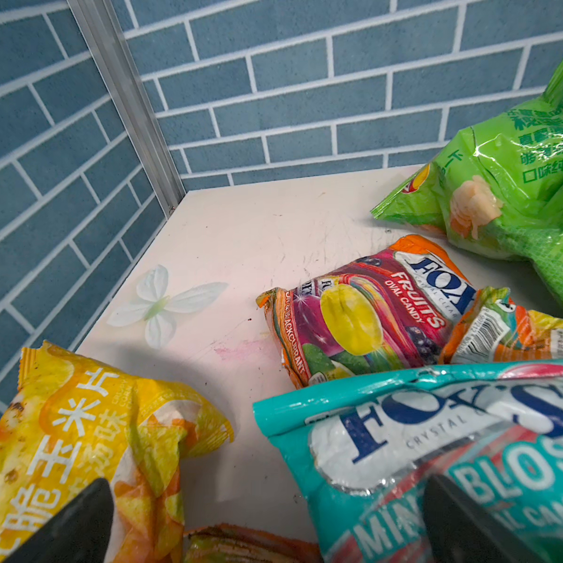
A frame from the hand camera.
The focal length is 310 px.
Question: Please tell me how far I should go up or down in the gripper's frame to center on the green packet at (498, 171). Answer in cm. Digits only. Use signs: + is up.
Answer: 6.6

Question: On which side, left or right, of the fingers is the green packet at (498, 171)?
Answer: right

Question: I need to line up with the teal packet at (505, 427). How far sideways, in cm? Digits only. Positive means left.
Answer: -6.6

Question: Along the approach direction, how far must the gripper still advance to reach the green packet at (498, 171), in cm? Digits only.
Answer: 16.4

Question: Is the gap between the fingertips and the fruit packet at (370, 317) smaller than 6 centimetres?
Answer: no

